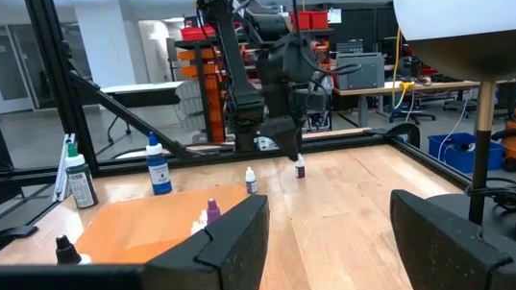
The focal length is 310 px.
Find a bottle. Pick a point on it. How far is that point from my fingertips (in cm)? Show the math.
Where the fingertips would meet: at (331, 201), depth ~ 10.9 cm
Bottle: at (76, 167), depth ~ 53.9 cm
Forward = object depth - fingertip depth = 53.9 - 10.9 = 43.0 cm
Right of the fingertips ~ -40.4 cm
Down from the fingertips ~ 1.5 cm
Straight-line distance = sqrt(forward**2 + right**2 + down**2) = sqrt(43.0**2 + (-40.4)**2 + 1.5**2) = 59.0 cm
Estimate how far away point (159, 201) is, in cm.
42.2
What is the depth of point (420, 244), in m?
0.085
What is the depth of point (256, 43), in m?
0.547
